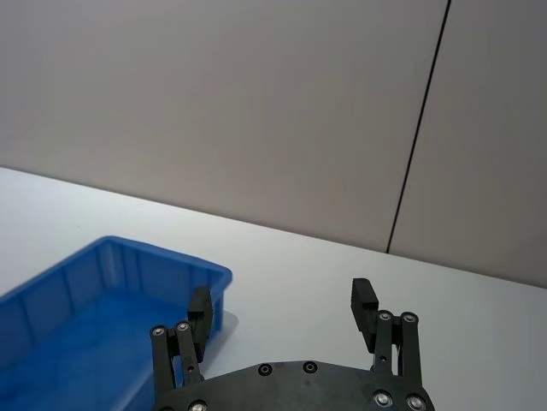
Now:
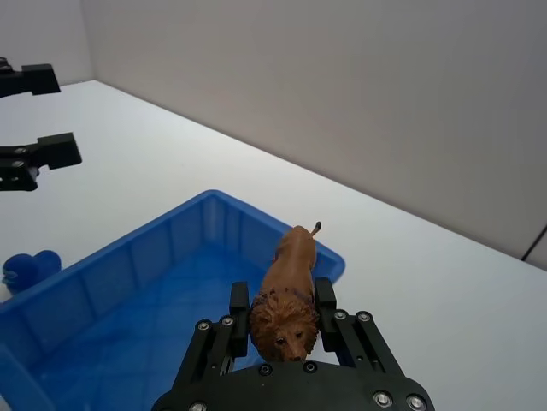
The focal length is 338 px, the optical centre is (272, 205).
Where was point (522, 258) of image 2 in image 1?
[386, 251]
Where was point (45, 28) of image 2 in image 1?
out of view
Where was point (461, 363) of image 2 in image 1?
[344, 338]
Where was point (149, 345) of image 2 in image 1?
[52, 393]
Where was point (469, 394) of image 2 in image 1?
[352, 359]
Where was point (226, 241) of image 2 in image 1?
[128, 283]
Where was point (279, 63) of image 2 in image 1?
[162, 123]
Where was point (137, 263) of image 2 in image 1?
[32, 315]
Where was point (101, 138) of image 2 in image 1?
out of view
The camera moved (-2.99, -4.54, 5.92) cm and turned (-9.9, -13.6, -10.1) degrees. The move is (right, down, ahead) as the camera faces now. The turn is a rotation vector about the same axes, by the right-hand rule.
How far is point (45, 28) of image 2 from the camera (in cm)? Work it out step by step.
Same point in image 1: out of view, so can't triangulate
Depth ≈ 74.1 cm
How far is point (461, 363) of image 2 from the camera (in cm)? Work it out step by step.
Same point in image 1: (344, 338)
Lens distortion: small
Corrected for the turn = (344, 338) rotated by (9.9, 13.6, 10.1) degrees = (406, 299)
Parallax in y = 299 − 363 = -64 px
Pixels from centre = 299 − 205 = 94 px
Depth = (focal length × move down − pixels from centre × move ahead) / parallax = (338 × (-4.54) − 94 × 5.92) / (-64) = (-1534.52 − 556.48) / (-64) = -2091 / (-64) = 32.7 cm
